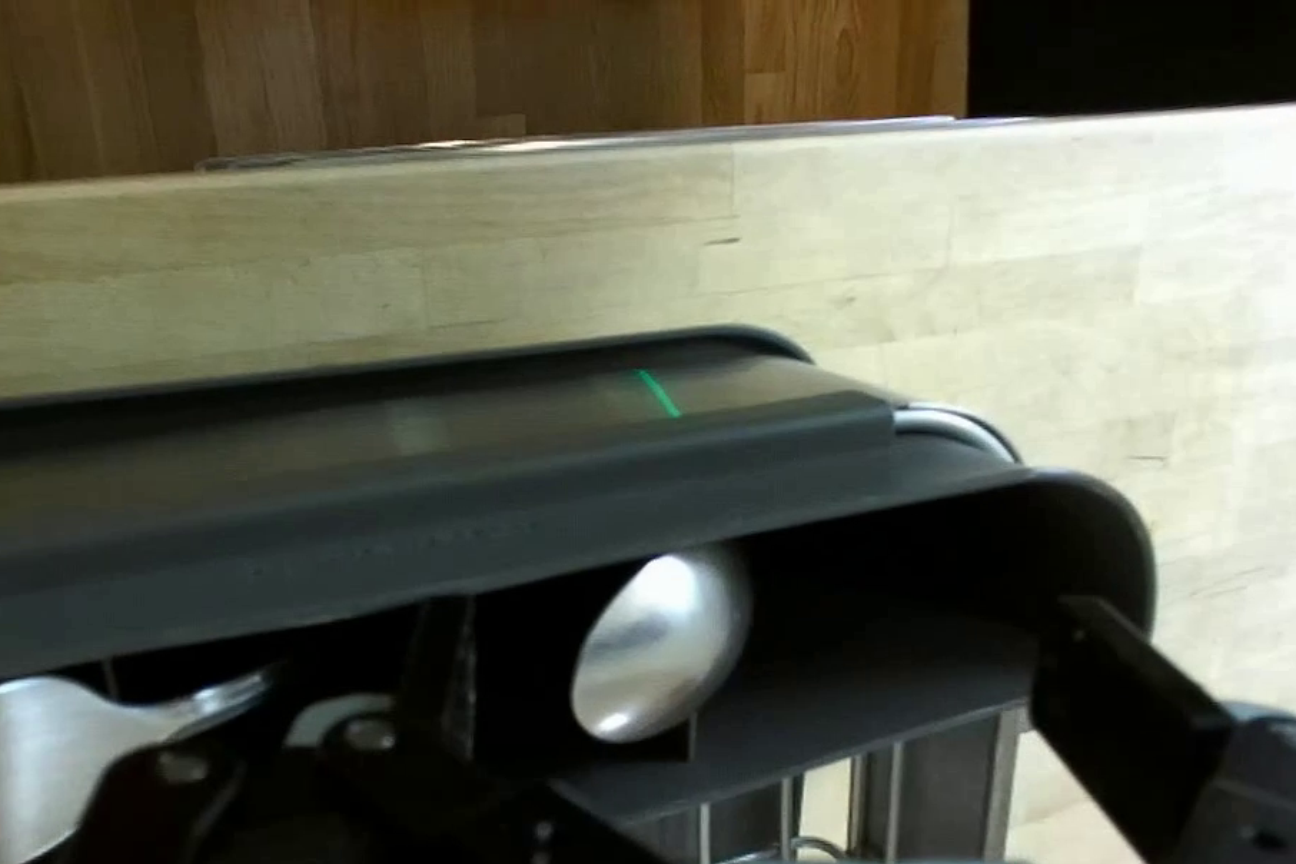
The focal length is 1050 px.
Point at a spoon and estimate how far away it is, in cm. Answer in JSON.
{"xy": [664, 647], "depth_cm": 17.7}
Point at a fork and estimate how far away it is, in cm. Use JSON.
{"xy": [17, 774], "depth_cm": 13.7}
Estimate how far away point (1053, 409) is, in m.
0.41
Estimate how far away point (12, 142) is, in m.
1.01
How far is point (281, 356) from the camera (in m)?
0.28
